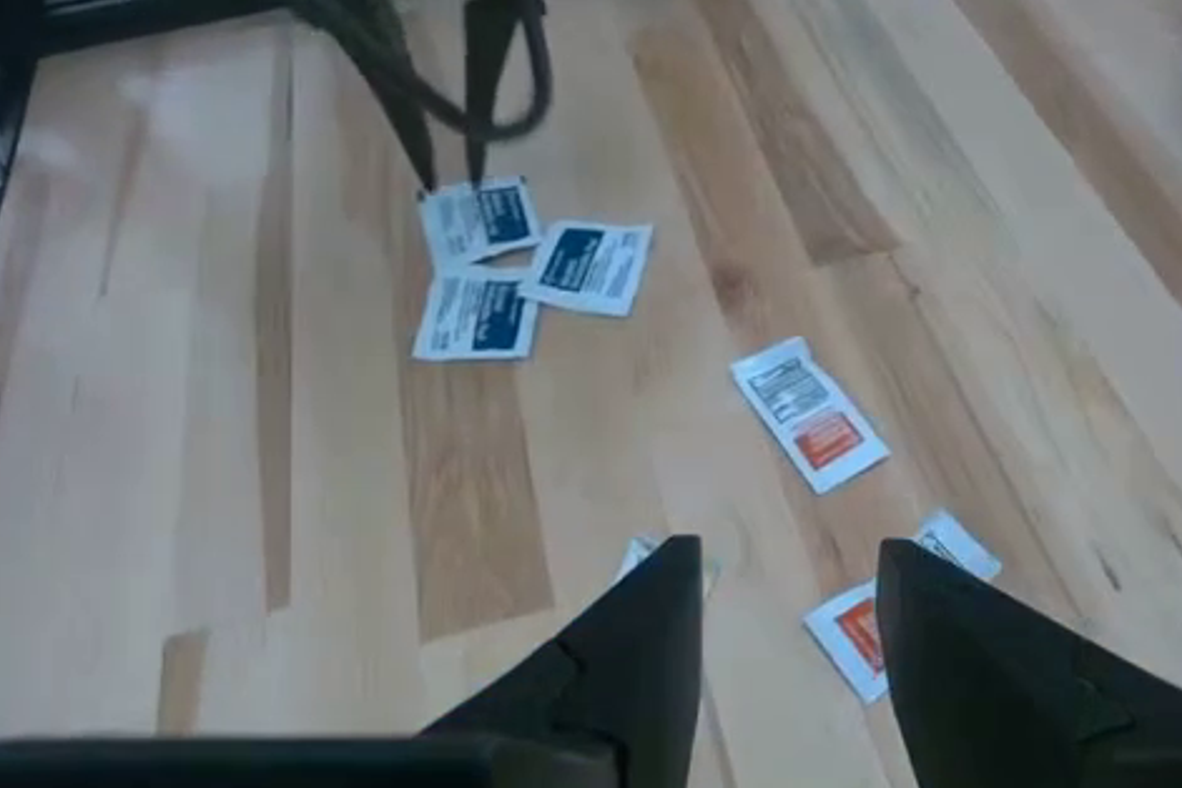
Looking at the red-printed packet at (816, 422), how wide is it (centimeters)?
3.0 centimeters

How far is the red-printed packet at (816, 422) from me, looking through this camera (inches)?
11.9 inches

